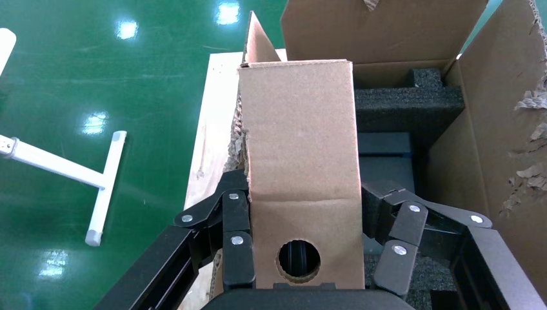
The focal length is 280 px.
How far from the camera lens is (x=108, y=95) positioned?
1547mm

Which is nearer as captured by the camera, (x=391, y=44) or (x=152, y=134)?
(x=391, y=44)

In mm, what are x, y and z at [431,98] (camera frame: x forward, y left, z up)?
(428, -242, 92)

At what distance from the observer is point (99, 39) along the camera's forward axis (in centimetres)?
167.5

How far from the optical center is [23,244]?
140.2cm

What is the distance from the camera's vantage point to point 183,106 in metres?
1.404

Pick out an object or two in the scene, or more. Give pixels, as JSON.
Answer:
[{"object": "small box", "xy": [300, 162]}]

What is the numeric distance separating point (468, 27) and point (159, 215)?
127.3 centimetres

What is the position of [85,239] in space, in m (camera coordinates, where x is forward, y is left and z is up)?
(1.327, 0.900, -0.389)

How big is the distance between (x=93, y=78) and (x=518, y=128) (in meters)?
1.895

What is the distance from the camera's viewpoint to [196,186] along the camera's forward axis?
1.205 meters

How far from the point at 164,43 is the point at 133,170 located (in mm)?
725

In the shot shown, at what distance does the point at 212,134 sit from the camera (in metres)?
1.241

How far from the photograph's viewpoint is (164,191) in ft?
4.277

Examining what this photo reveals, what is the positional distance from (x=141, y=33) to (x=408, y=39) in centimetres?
163.0

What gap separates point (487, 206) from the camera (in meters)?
0.357

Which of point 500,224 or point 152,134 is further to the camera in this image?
point 152,134
